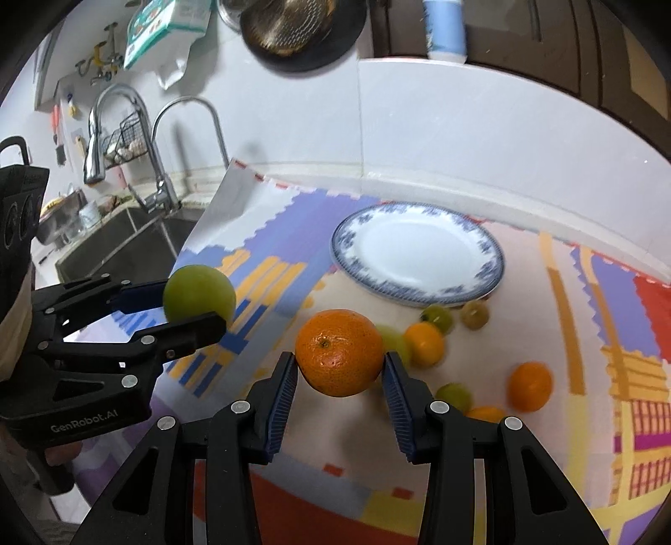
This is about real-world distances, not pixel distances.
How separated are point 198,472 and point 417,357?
0.194m

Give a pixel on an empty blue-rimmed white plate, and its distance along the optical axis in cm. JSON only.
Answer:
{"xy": [417, 253], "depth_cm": 30.5}

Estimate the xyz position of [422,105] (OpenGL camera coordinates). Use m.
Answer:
(0.120, 0.266, -0.291)

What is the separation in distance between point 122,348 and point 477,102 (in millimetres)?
436

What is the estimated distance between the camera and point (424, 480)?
0.131 metres

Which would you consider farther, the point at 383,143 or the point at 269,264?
the point at 383,143

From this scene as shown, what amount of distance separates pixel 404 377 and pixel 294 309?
0.180 meters

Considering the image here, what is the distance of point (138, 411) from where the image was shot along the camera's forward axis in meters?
0.063

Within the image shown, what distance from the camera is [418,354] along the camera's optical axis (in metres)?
0.184

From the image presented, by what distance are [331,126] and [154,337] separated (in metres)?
0.412

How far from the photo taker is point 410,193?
38.7 cm

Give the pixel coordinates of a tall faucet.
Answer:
(144,119)

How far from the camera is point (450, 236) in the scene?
1.077ft

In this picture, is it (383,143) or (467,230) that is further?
(383,143)

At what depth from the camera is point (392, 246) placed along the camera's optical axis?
0.319 meters

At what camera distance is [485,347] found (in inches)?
7.98

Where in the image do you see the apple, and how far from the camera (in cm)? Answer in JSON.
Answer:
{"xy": [199, 293], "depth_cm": 12.7}

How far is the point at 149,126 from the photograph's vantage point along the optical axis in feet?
1.305

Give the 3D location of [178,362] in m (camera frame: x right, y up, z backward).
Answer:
(-0.158, -0.073, -0.211)

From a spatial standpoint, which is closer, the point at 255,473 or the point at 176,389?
the point at 255,473
